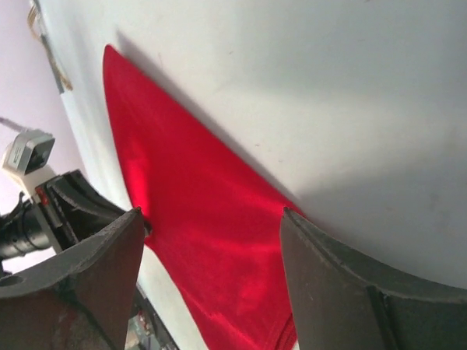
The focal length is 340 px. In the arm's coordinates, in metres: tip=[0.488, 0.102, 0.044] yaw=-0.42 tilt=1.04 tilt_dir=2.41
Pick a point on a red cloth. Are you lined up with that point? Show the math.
Red cloth: pixel (211, 206)
Where the gripper would land if it went straight down: (262, 192)
Offset right in the picture ≈ -0.045 m
Offset up in the picture ≈ -0.041 m
Picture right, in the arm's axes = (cos(yaw), sin(yaw)) = (cos(-0.42), sin(-0.42)) = (0.913, -0.408)
Picture up, in the arm's axes = (-sin(yaw), cos(yaw)) = (0.408, 0.913)
Move = offset right * picture right + offset up * picture up = -0.045 * (0.913, -0.408) + (-0.041) * (0.408, 0.913) = (-0.058, -0.019) m
New position = tip + move = (0.488, 0.102) + (-0.058, -0.019) = (0.430, 0.083) m
Distance to move = sqrt((-0.058)^2 + (-0.019)^2) = 0.061 m
Lined up (within 0.02 m)? 0.061 >= 0.02, so no
